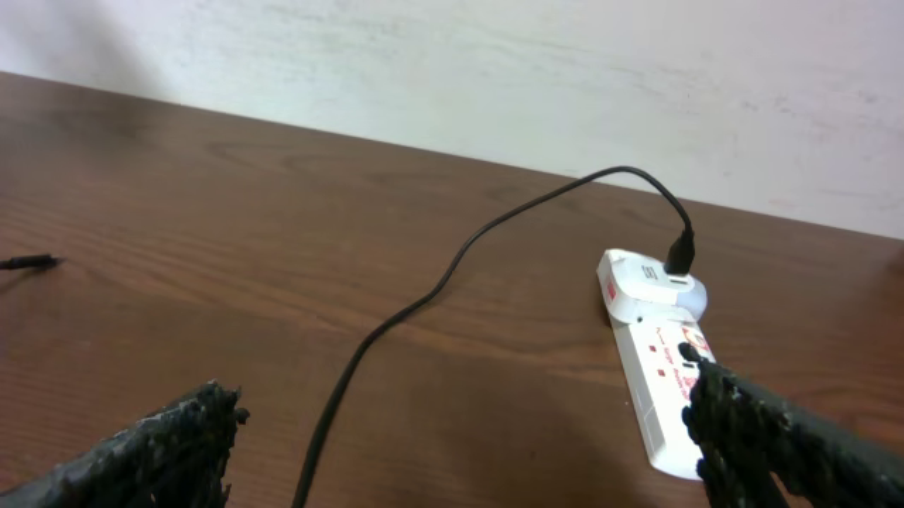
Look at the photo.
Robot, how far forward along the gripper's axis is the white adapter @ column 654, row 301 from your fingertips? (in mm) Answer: 211
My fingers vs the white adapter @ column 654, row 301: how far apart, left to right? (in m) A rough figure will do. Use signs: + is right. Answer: +0.15
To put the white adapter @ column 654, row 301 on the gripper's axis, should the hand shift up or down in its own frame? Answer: down
